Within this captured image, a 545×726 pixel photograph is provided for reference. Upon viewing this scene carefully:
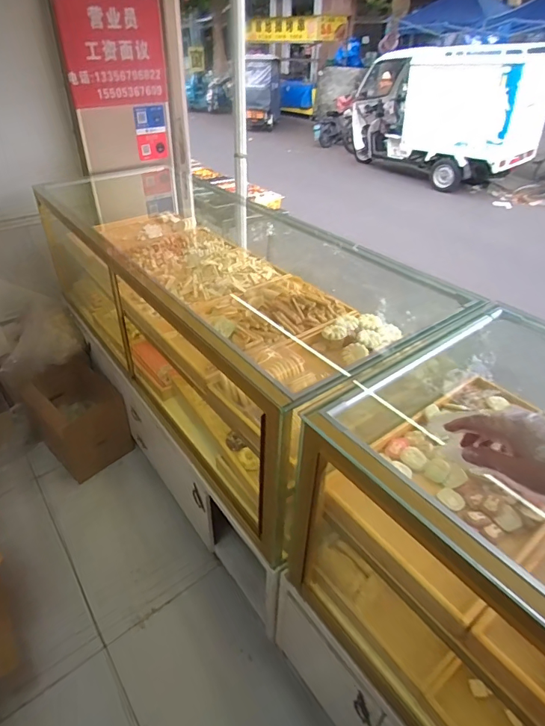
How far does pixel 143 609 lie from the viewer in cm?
128.4

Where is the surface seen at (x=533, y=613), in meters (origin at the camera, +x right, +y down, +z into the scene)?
(0.282, 0.271, 0.502)

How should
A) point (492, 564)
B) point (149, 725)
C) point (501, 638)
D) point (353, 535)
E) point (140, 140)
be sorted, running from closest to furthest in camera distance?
1. point (492, 564)
2. point (501, 638)
3. point (353, 535)
4. point (149, 725)
5. point (140, 140)

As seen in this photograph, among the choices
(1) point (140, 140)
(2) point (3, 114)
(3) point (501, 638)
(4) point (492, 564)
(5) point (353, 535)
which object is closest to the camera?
(4) point (492, 564)

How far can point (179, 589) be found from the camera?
132.0 cm

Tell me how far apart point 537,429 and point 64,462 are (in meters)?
1.601

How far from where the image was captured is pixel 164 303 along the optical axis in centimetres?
99.2

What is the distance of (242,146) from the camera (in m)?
2.142

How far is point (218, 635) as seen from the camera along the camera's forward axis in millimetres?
1240

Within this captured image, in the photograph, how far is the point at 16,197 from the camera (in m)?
1.602

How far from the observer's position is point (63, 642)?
119.9cm

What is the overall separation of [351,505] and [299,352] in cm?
42.4

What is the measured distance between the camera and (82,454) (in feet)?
5.197

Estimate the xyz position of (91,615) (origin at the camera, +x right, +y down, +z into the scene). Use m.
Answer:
(-0.520, 0.721, 1.264)

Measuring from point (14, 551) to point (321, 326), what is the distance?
1.210m

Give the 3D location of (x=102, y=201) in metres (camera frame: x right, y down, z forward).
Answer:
(-0.733, -0.697, 1.796)

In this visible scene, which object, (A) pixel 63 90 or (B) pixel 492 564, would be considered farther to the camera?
(A) pixel 63 90

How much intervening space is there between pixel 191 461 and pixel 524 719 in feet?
2.826

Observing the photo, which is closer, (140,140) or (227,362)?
(227,362)

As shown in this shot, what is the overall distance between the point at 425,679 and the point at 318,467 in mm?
427

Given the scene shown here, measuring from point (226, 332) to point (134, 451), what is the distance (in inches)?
28.35

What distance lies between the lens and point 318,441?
0.719 metres

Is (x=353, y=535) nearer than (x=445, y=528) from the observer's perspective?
No
